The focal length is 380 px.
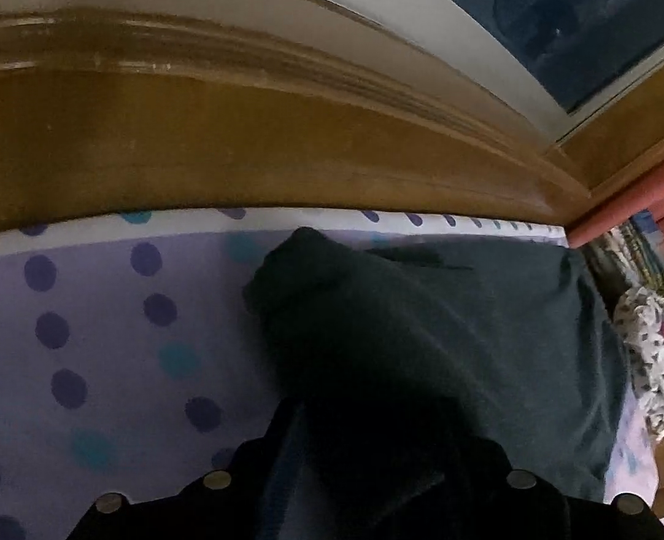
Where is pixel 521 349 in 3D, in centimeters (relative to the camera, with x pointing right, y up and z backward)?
(13.0, -5.3, -23.0)

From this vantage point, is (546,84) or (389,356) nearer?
(389,356)

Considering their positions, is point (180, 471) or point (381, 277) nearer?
point (180, 471)

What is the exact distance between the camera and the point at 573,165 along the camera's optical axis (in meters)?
0.441

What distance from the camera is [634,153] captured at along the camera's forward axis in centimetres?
39.2

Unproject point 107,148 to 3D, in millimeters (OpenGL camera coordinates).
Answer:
(-81, 45, -114)

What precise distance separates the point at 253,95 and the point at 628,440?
485 mm

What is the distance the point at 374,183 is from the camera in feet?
0.696

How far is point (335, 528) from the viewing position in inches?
4.73

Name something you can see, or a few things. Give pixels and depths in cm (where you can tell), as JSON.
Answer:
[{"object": "wooden headboard", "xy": [188, 143], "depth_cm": 13.2}, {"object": "purple dotted bed sheet", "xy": [35, 358]}, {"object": "dark teal garment", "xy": [464, 327]}]

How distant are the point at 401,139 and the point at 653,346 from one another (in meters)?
0.517

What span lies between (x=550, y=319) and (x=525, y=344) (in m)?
0.066

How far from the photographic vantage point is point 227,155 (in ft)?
0.483

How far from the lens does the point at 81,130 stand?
3.95 inches

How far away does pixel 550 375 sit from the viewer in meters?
0.236

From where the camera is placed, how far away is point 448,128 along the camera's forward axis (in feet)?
0.638

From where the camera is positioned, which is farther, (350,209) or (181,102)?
(350,209)

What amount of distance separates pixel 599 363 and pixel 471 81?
0.294m
